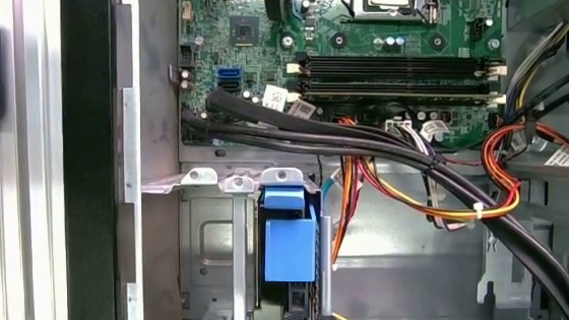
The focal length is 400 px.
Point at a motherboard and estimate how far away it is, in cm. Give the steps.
Position in the image: (369, 22)
Endpoints: (179, 35), (501, 35)
Apparent size = 501 - 179 = 322 px
Physical size ≈ 24.4 cm
Distance = focal length · physical size / apparent size = 400 · 24.4 / 322 = 30.3 cm
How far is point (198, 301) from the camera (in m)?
0.322
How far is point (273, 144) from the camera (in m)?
0.236
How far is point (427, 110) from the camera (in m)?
0.299
